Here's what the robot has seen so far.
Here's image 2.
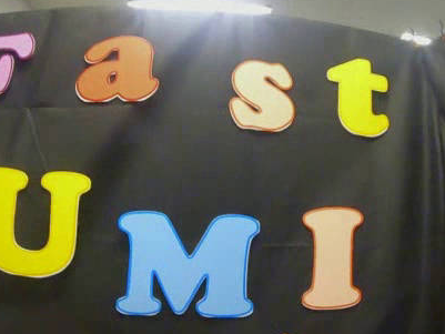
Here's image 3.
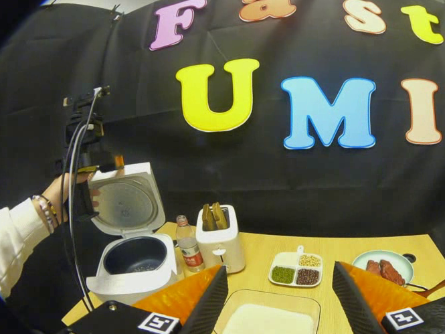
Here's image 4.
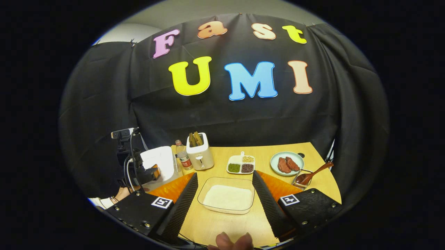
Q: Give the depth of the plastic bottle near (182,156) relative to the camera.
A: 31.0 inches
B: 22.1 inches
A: B
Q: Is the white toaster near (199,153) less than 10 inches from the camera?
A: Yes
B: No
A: B
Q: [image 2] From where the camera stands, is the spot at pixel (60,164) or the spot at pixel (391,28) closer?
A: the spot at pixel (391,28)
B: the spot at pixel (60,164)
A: B
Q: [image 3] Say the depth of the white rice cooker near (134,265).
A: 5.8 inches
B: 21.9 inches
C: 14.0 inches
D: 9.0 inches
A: B
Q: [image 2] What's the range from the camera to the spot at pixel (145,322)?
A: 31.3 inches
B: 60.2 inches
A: A
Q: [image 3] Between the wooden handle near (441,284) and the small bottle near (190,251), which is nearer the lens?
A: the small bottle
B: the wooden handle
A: B
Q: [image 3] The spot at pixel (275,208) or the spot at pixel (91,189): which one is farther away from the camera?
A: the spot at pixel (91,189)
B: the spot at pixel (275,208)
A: B
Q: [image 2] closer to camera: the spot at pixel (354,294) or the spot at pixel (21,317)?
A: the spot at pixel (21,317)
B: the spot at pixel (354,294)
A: A
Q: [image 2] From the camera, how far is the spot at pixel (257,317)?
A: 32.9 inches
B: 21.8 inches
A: A
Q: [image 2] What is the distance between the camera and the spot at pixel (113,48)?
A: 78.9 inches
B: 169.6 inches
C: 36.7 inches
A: C
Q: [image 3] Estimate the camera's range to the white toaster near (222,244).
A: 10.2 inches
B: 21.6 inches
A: B
